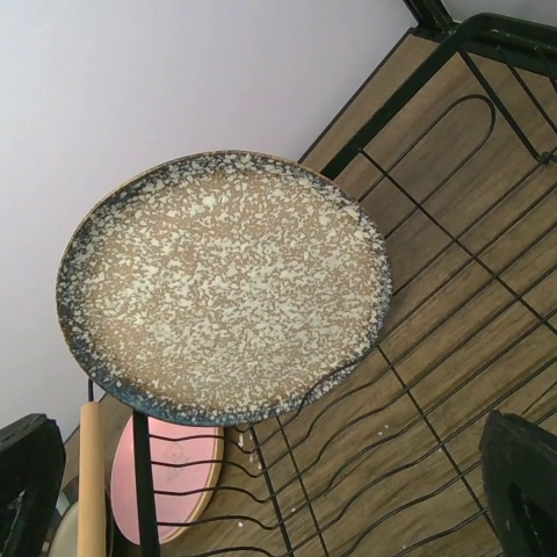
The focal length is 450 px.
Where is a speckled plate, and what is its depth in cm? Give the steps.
Location: (223, 284)
Edge pixels: (67, 340), (380, 236)
Size in pixels = sqrt((380 - 67)^2 + (340 - 236)^2) = 330 px
Real size: about 26.8 cm
Distance = focal length * real size / size in pixels = 450 * 26.8 / 330 = 36.5 cm
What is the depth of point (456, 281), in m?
0.408
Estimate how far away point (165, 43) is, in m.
0.557
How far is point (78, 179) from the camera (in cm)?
61.8
